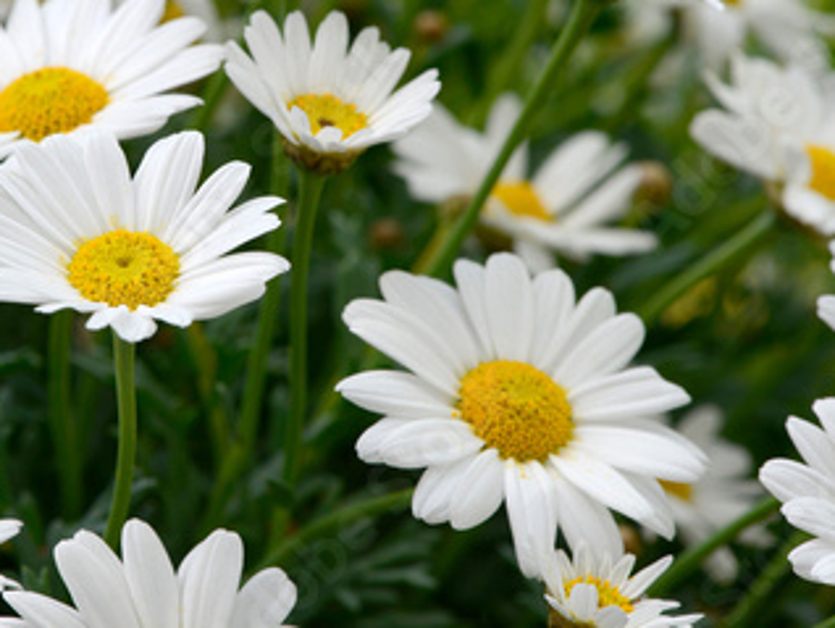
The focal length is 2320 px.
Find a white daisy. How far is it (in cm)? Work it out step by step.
Pixel: (518, 405)
Edge pixels: (347, 306), (665, 495)
Size in the image = sqrt((665 - 347)**2 + (495 - 306)**2) = 370 px
Physical size ~ 4.1 cm
Depth = focal length * physical size / size in the image = 2320 * 4.1 / 370 = 25.7 cm
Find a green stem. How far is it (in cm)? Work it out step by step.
Pixel: (518, 130)
Edge pixels: (434, 274), (592, 1)
Size in the image = sqrt((592 - 434)**2 + (274 - 1)**2) = 315 px
Physical size ~ 3.7 cm
Depth = focal length * physical size / size in the image = 2320 * 3.7 / 315 = 27.3 cm
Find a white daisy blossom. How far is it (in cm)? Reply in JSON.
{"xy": [38, 80], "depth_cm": 26.8}
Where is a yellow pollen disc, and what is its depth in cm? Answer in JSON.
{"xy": [48, 103], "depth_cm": 26.4}
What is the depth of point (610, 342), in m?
0.260
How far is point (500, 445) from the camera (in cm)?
25.1
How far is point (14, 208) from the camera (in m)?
0.245
